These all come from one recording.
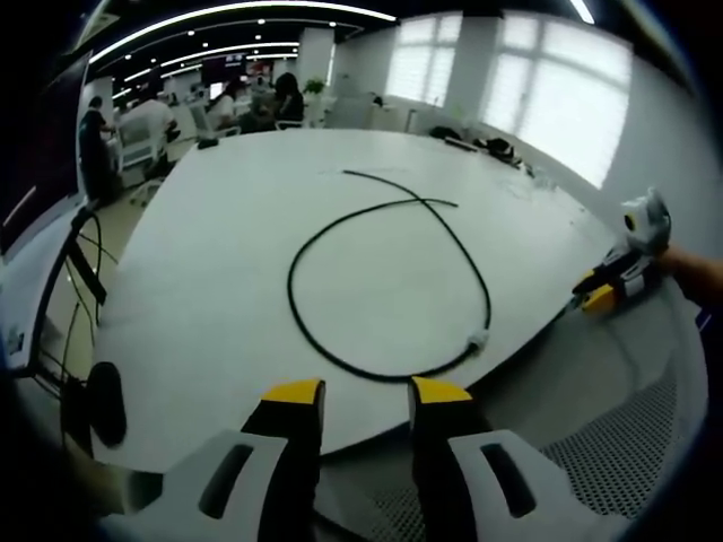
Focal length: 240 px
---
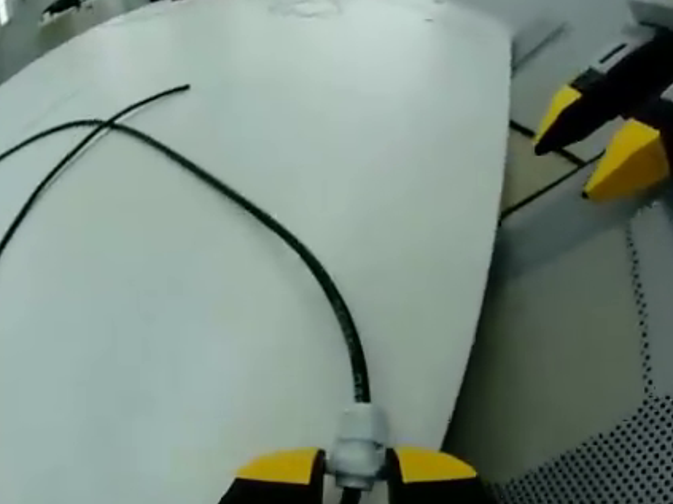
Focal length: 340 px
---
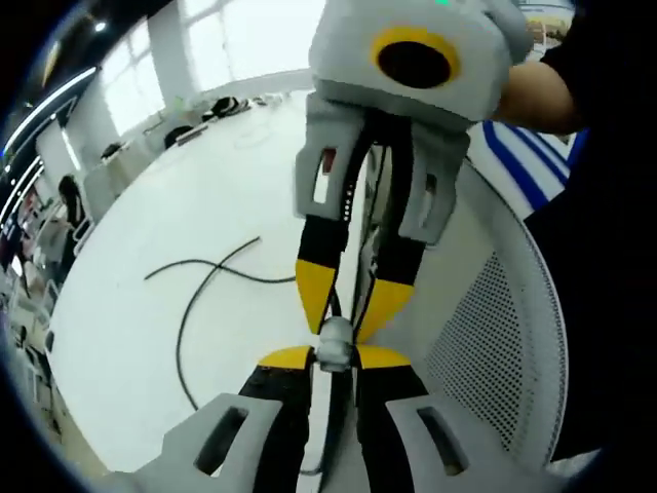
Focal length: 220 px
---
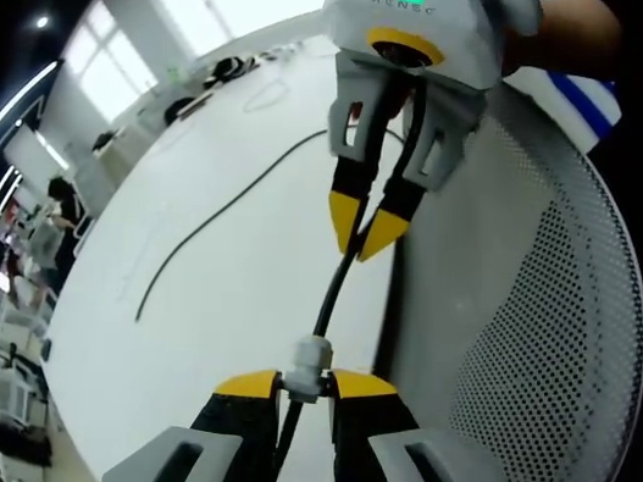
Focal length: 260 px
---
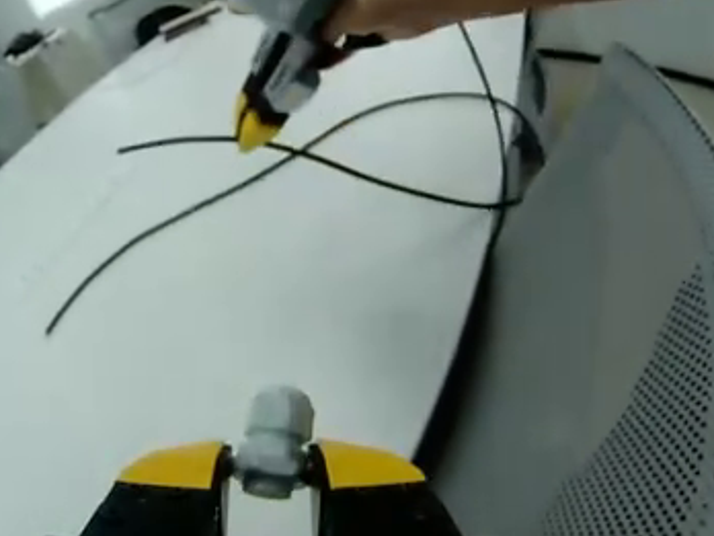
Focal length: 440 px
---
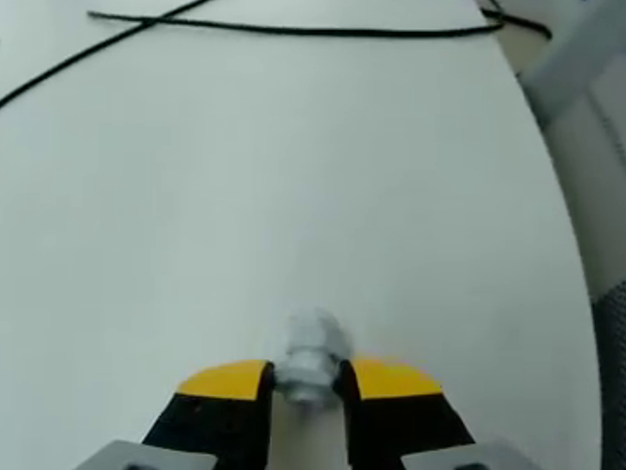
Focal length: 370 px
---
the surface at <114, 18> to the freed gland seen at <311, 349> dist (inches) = 13.7
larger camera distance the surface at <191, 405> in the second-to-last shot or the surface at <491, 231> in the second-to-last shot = surface at <491, 231> in the second-to-last shot
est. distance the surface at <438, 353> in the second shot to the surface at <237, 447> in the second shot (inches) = 4.4
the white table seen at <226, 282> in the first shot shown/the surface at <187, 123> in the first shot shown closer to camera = white table seen at <226, 282> in the first shot shown
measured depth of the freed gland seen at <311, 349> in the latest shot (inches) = 4.6
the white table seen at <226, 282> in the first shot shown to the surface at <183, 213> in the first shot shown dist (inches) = 10.1
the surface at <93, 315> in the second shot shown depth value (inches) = 6.2
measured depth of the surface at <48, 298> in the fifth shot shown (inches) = 18.8
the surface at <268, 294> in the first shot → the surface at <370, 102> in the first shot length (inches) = 52.9
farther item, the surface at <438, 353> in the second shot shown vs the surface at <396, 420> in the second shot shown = surface at <438, 353> in the second shot shown
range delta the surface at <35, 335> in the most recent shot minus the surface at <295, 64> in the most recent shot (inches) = -4.2
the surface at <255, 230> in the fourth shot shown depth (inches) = 17.0
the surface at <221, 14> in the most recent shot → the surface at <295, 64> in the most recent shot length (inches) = 4.5
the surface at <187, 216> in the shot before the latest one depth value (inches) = 20.9
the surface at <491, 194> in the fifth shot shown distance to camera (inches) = 18.0
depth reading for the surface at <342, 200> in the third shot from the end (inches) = 6.1
